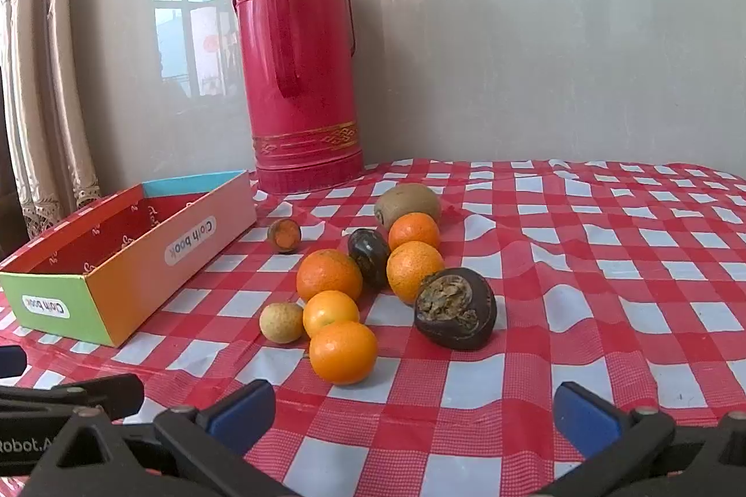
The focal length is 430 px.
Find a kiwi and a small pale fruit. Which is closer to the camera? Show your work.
Kiwi: pixel (408, 203), depth ≈ 35.1 cm
Small pale fruit: pixel (280, 322), depth ≈ 23.5 cm
Compare the depths: 23.5 < 35.1
Closer: small pale fruit
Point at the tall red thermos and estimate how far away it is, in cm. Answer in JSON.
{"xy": [300, 64], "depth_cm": 44.6}
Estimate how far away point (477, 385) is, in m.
0.203
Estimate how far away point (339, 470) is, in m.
0.163
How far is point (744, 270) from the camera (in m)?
0.274
